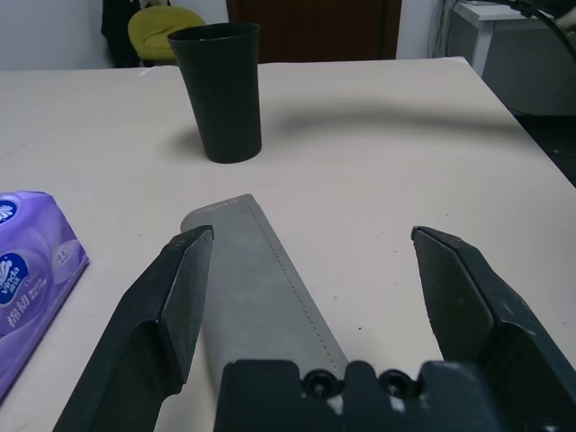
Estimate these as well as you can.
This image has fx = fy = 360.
### Estimate the camera's range to point (12,240). In millimetres, please. Answer in a sentence.
The image puts point (12,240) at a depth of 186 millimeters.

### Nearer to camera: point (29,45), or point (109,259)? Answer in a sentence.
Measured from the camera, the closer of point (29,45) and point (109,259) is point (109,259).

### Estimate depth: point (12,315). In millimetres, please. Answer in a sentence.
Point (12,315) appears at a camera distance of 180 millimeters.

### is the camera less than 100 millimeters away from point (303,252)
(Y/N)
N.

### Which is nearer to us in this shot, point (97,233) or point (30,21)? Answer in a sentence.
Between point (30,21) and point (97,233), the nearer to the camera turns out to be point (97,233).

